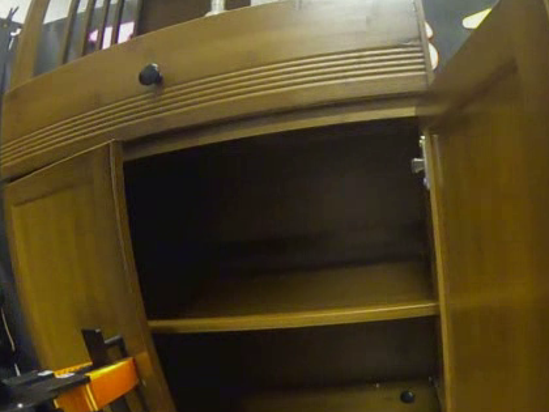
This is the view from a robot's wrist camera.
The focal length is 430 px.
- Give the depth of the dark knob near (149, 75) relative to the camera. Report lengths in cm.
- The dark knob near (149, 75) sits about 46 cm away.
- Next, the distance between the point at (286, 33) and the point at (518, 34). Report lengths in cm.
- Just about 35 cm.
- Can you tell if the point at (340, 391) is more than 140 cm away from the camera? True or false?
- False.
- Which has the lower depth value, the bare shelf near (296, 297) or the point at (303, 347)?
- Pretty sure it's the bare shelf near (296, 297).
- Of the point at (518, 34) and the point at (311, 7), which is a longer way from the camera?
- The point at (311, 7) is the more distant one.
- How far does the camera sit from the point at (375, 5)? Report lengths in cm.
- I'd estimate 41 cm.
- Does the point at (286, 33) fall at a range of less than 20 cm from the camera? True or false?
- False.
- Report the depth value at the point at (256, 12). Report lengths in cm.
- Around 45 cm.
